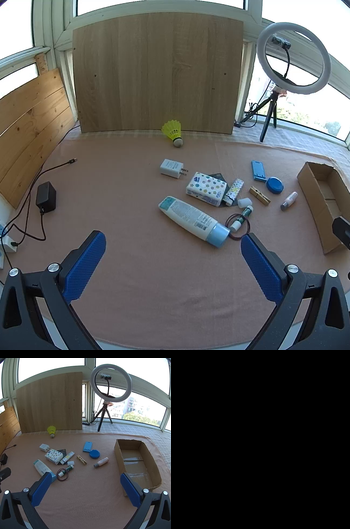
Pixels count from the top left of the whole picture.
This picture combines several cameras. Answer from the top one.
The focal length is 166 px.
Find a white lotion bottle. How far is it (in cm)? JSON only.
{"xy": [191, 216], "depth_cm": 31.4}
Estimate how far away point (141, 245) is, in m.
0.298
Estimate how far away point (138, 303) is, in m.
0.224
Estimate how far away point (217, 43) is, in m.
0.370
